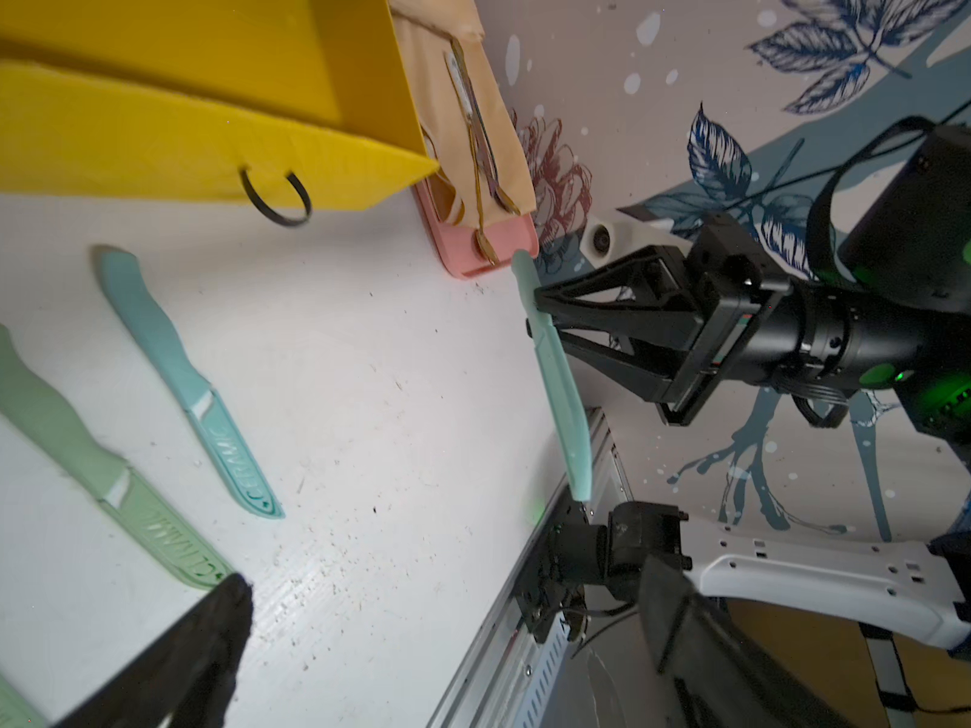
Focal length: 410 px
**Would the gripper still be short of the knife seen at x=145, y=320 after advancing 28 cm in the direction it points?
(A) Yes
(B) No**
B

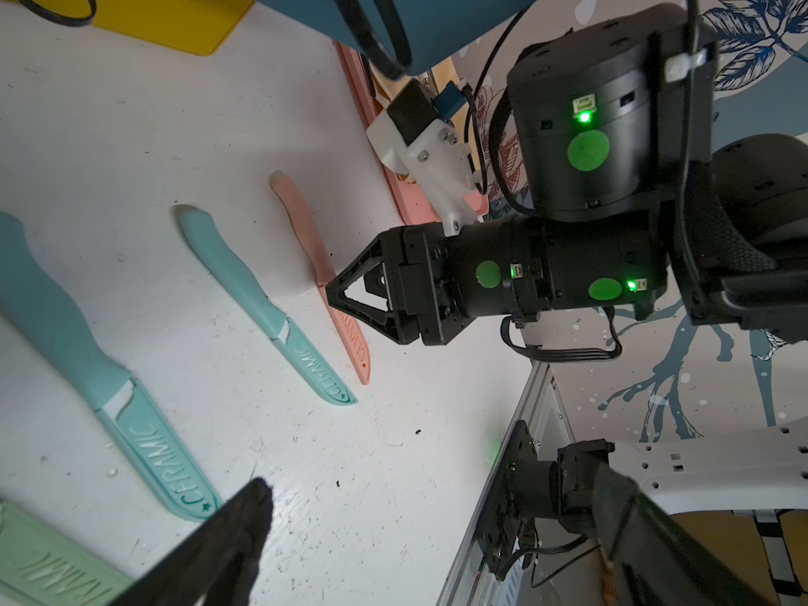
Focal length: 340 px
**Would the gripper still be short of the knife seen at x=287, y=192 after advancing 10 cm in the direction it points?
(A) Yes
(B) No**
A

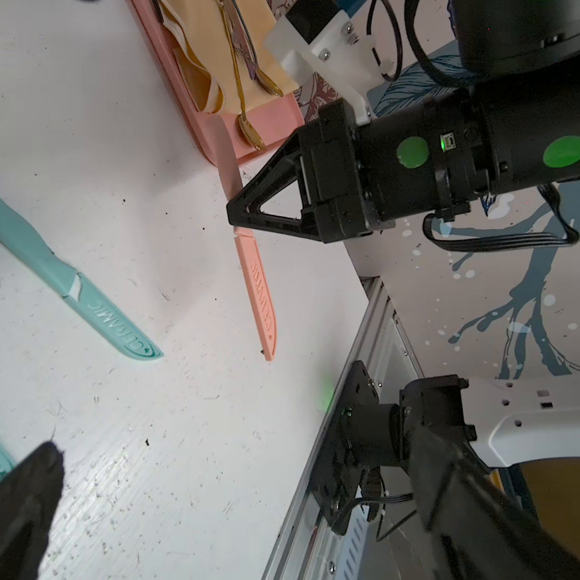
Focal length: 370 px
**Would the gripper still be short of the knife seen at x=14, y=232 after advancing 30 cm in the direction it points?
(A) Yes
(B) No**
B

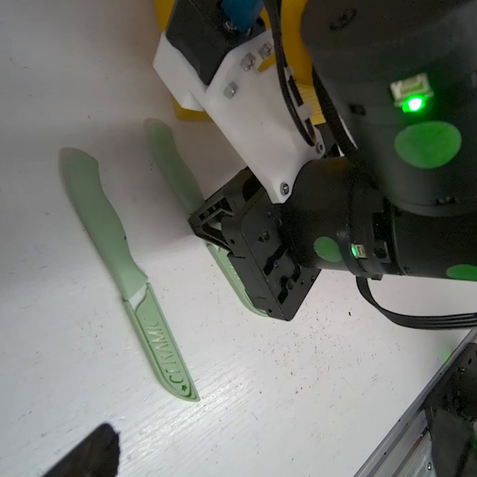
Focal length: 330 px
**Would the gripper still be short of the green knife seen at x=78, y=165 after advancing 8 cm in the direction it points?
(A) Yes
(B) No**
A

